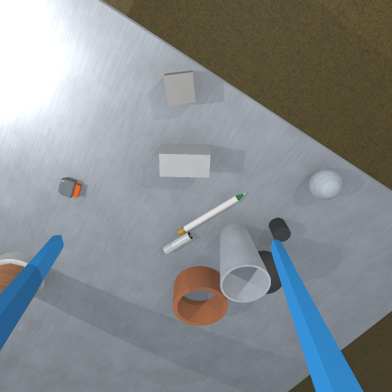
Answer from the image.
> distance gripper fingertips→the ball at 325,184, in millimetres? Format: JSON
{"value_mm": 327}
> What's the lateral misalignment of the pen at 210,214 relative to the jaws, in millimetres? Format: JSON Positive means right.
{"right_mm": 30}
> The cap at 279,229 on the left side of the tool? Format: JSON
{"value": false}
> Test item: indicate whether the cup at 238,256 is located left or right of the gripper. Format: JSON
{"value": "right"}
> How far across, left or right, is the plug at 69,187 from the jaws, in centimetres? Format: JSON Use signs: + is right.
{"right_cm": -17.2}
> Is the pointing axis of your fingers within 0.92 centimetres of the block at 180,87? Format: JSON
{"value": false}
